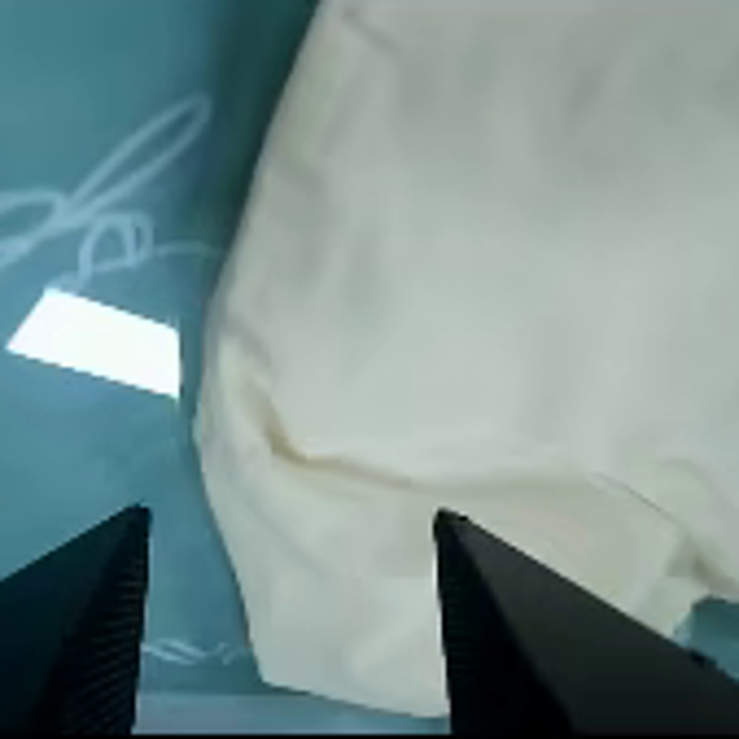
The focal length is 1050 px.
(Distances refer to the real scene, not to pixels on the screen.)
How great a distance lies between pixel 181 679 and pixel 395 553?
7.2cm

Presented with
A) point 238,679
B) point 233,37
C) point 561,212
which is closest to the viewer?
point 233,37

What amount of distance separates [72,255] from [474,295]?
92 mm

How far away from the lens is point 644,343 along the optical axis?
27.8 centimetres

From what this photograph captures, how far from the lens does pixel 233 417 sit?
225 millimetres

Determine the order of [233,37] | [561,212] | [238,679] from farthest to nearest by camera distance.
[238,679]
[561,212]
[233,37]

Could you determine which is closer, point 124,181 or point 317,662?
point 124,181

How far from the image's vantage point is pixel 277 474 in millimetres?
243

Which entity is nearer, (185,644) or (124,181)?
(124,181)

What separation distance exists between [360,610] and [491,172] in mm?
131

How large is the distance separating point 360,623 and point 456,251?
0.117 meters

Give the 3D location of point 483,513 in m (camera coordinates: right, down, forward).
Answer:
(0.032, 0.041, 0.297)

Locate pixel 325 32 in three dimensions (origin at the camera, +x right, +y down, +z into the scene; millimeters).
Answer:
(-7, -56, 175)

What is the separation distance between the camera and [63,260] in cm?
18.3

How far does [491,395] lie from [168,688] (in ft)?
0.406

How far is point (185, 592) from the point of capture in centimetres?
26.5

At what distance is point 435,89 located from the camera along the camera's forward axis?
0.194 meters

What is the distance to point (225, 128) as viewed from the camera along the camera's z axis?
0.590ft

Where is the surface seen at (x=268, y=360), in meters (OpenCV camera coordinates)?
(-0.021, -0.002, 0.220)

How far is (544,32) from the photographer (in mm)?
197

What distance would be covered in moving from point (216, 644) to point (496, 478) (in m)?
0.090

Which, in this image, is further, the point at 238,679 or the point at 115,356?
the point at 238,679

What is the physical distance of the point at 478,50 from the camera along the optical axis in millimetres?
193
